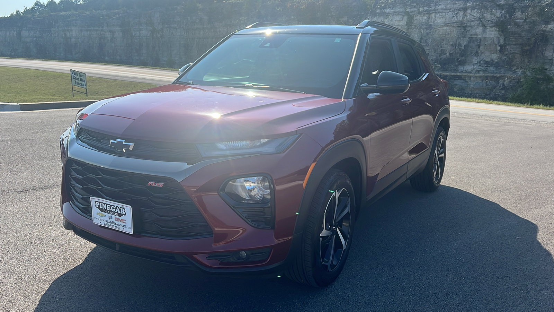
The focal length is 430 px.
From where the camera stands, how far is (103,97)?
16.4m

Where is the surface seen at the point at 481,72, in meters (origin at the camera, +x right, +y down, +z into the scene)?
(22.91, -9.33, 48.06)

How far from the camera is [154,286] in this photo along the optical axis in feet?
9.91

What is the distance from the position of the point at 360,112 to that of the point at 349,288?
1.34m

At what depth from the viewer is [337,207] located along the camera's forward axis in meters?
3.15

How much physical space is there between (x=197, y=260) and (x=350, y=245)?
57.5 inches

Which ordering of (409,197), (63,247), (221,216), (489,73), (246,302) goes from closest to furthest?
1. (221,216)
2. (246,302)
3. (63,247)
4. (409,197)
5. (489,73)

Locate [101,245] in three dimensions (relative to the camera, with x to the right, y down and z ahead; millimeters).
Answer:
(-1103, 561, 2697)

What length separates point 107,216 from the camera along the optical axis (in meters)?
2.61

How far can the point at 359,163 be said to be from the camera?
3354mm

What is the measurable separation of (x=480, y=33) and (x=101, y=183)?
2100 inches

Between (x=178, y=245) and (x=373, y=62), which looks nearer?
(x=178, y=245)

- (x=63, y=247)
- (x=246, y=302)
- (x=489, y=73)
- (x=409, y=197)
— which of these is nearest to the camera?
(x=246, y=302)

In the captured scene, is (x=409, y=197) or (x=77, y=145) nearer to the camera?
(x=77, y=145)

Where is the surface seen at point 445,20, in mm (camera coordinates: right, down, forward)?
(19588, -15723, 49875)

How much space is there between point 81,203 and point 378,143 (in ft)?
7.72

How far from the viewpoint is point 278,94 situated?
3.36 meters

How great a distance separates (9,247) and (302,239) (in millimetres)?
2447

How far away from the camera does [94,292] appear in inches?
114

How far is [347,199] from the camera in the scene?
10.8 feet

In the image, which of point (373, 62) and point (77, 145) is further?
point (373, 62)

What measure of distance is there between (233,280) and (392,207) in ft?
8.49

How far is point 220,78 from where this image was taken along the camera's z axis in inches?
156
